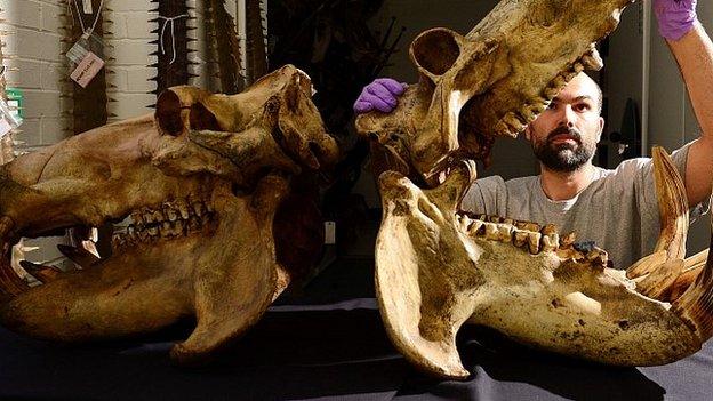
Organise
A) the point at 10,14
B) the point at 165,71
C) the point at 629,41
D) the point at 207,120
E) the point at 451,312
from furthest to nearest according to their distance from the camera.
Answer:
the point at 629,41 → the point at 165,71 → the point at 10,14 → the point at 207,120 → the point at 451,312

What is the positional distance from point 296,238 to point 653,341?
2.09ft

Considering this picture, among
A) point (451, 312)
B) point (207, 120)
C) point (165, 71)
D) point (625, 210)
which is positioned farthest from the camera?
point (165, 71)

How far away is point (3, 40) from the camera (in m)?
2.21

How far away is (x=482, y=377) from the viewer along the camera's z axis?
111cm

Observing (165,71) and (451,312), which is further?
(165,71)

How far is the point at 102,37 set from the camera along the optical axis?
2.78m

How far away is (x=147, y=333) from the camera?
135cm

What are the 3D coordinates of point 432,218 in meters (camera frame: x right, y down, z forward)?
(0.12, 0.03, 1.22)

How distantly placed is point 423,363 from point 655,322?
13.9 inches

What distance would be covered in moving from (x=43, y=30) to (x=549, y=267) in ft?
6.35

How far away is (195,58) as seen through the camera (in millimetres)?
2912

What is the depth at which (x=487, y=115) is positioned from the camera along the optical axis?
50.5 inches

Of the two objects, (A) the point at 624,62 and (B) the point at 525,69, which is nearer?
(B) the point at 525,69

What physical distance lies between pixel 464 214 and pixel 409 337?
0.93 ft

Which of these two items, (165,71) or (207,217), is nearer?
(207,217)

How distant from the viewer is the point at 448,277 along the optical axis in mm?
1186

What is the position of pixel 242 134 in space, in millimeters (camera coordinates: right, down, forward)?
(-194, -113, 1297)

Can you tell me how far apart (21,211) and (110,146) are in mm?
192

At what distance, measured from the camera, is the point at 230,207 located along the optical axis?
4.34ft

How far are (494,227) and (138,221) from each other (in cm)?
63

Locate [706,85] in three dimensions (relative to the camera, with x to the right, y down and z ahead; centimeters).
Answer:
(71, -23, 153)

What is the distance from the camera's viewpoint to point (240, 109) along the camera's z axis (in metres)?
1.34
